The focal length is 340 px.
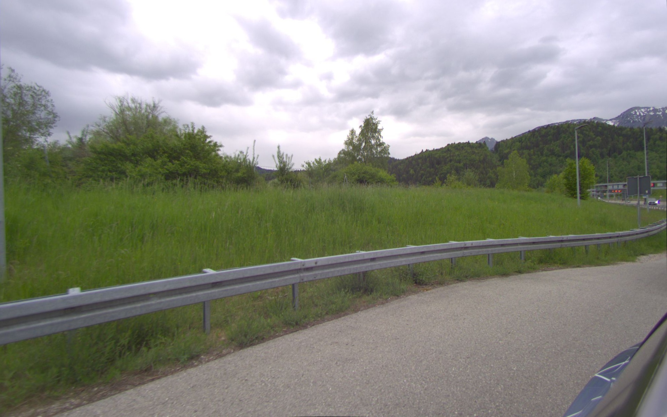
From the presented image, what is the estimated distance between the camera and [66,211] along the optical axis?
6.77 meters

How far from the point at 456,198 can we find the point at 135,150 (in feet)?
46.9

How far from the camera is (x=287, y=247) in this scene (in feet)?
25.1

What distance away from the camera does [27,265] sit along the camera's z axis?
16.6ft

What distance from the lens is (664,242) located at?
1342 cm

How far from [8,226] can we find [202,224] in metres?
3.06

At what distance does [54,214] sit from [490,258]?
9.25 m

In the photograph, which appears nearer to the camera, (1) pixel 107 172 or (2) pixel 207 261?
(2) pixel 207 261

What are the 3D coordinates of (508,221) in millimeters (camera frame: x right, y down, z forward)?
(6932, 620, 13341)

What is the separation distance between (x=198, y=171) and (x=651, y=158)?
1968 inches

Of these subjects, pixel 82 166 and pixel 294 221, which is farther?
pixel 82 166

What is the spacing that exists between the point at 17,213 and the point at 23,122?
8.17 meters

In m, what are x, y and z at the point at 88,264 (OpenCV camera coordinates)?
(-3.48, 0.84, 4.99)

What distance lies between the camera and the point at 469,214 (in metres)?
13.3

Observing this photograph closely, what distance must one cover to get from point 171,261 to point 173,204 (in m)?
2.97

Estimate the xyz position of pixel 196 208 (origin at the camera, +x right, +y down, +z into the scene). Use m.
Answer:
(-2.93, 0.08, 7.63)

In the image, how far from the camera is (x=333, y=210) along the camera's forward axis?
1024 centimetres

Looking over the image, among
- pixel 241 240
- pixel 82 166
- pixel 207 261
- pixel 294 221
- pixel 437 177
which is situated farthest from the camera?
pixel 437 177

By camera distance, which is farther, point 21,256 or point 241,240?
point 241,240

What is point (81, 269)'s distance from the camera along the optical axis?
4966mm

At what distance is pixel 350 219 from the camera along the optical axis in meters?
9.41

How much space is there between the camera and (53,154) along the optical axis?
10.4 m

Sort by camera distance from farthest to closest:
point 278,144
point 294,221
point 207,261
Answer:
point 278,144
point 294,221
point 207,261
